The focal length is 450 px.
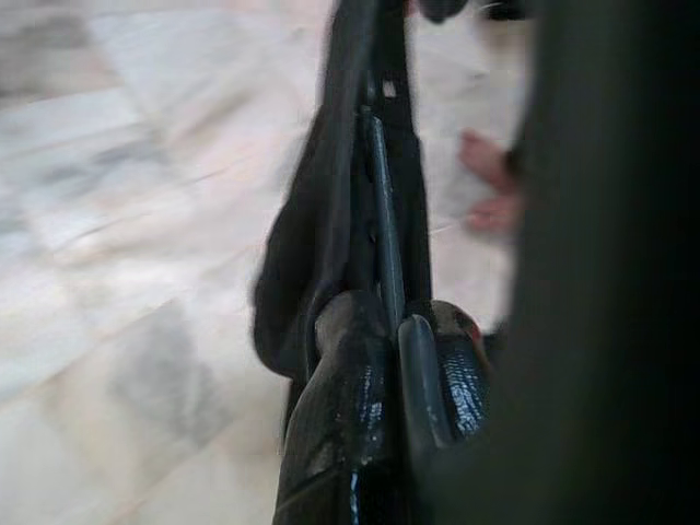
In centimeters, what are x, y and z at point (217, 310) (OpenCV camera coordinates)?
(-24.7, 8.5, 80.4)

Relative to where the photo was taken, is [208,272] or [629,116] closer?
[629,116]

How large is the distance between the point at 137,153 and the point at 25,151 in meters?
0.206

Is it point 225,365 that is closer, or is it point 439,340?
point 439,340

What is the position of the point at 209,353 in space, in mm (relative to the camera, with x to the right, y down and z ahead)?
(-250, 157, 770)

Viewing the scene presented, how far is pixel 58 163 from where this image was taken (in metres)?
0.868

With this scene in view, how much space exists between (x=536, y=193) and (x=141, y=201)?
36.17 inches

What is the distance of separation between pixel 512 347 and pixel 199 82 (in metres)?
1.077

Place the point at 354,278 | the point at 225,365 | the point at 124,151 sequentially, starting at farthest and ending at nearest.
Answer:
the point at 124,151, the point at 225,365, the point at 354,278

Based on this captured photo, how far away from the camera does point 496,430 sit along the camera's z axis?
6.4cm

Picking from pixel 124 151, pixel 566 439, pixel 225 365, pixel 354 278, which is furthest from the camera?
pixel 124 151

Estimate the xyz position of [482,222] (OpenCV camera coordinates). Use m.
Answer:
(0.274, -0.086, 0.944)

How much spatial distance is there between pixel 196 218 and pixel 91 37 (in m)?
0.512

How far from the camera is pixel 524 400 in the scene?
2.43 inches

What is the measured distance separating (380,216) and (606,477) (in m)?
0.083

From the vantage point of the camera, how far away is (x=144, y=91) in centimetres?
95.5

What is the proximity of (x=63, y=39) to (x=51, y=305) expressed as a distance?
0.612 meters

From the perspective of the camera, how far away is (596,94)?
2.49 inches

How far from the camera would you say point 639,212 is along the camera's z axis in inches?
2.31

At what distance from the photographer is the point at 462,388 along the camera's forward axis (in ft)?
0.227

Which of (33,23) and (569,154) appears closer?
(569,154)

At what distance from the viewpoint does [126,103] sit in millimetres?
936

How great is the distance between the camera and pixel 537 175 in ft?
0.227
